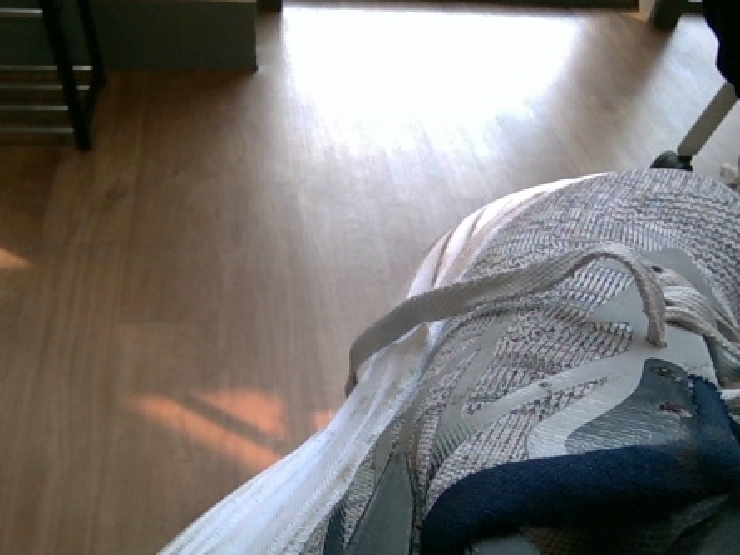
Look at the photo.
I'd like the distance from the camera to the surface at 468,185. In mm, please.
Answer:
About 1013 mm from the camera.
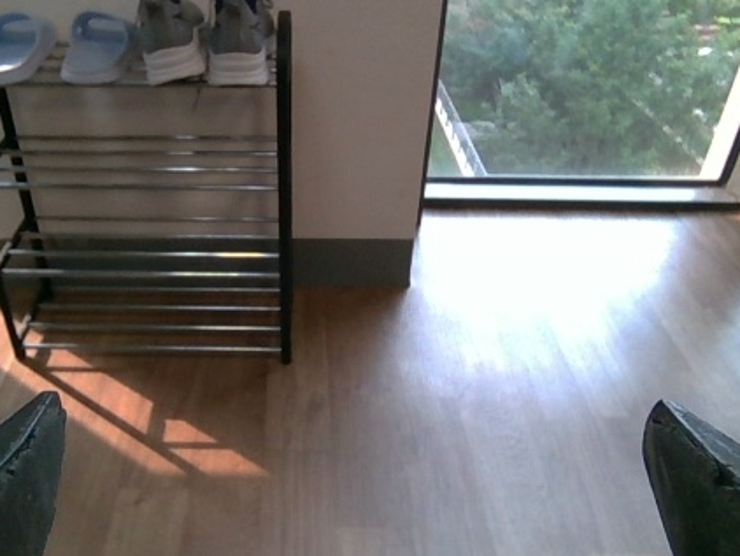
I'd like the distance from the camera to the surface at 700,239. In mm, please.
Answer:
About 1663 mm from the camera.
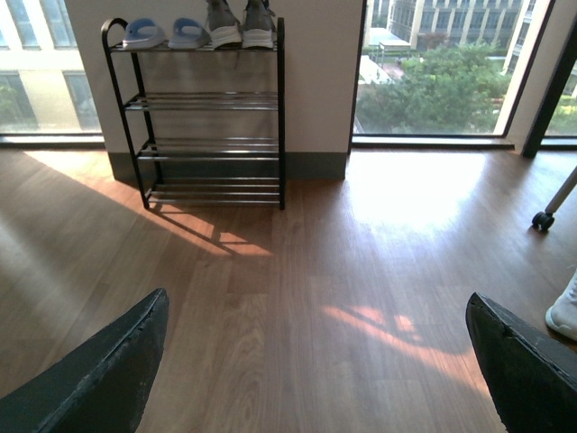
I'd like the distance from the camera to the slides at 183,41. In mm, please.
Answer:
About 954 mm from the camera.
